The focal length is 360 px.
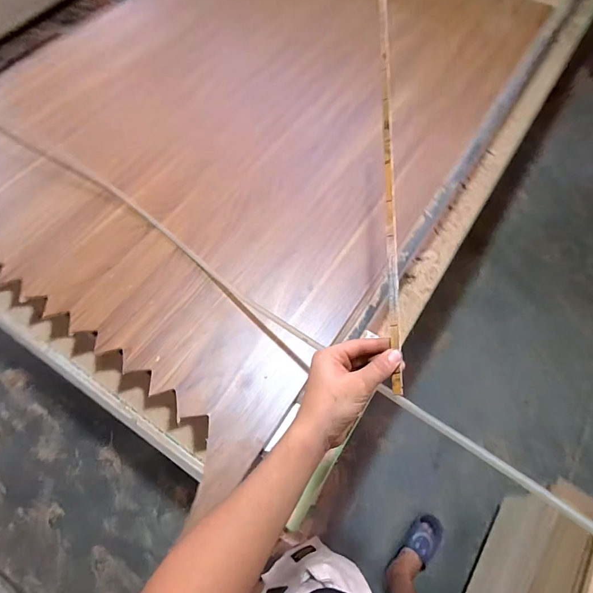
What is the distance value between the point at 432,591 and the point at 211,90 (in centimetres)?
174.4

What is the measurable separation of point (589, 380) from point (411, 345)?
76.3 cm

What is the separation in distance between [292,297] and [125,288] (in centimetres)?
34.6

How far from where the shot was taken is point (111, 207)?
0.863m

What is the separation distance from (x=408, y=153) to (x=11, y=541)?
1875 mm

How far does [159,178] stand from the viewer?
0.924 m

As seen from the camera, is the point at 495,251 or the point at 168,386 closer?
the point at 168,386

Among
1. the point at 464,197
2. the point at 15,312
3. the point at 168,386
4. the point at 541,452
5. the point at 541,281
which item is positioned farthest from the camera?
the point at 541,281

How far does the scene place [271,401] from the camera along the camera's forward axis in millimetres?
623

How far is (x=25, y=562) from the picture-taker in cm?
125.4

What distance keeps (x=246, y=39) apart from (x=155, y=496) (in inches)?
63.11

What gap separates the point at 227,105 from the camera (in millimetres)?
1055

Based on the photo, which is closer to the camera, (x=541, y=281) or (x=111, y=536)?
(x=111, y=536)

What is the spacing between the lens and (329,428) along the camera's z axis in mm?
372

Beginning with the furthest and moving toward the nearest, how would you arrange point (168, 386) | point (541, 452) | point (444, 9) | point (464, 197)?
point (541, 452) > point (444, 9) > point (464, 197) > point (168, 386)

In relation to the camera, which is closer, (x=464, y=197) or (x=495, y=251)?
(x=464, y=197)

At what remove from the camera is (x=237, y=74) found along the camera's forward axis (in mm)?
1101

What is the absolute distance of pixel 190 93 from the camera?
1075 mm

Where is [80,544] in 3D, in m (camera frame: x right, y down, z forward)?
(-0.787, 0.910, 1.251)

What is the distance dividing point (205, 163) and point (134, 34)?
22.66 inches

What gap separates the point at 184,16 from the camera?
3.987 feet

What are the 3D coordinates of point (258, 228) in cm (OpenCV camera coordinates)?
(-8.4, -15.1, 82.7)

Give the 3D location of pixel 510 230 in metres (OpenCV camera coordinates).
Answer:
(1.080, -0.319, 1.786)
